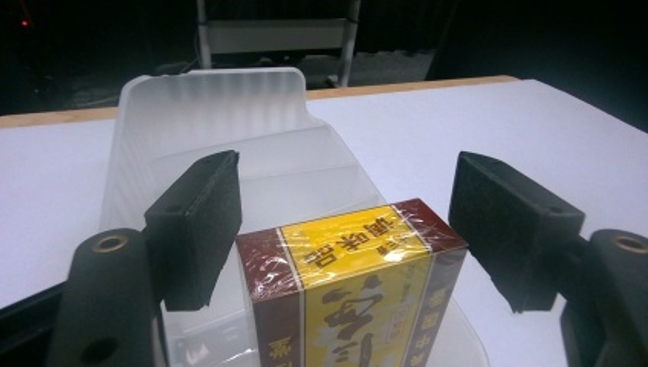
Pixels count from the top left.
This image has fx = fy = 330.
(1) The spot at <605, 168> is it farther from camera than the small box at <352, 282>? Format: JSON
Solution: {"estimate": true}
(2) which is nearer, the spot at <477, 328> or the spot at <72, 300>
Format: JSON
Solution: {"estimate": "spot at <72, 300>"}
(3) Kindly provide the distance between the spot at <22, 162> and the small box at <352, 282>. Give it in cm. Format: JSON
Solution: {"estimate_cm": 33.5}
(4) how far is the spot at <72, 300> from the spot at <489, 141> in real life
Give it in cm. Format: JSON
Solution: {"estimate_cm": 43.3}
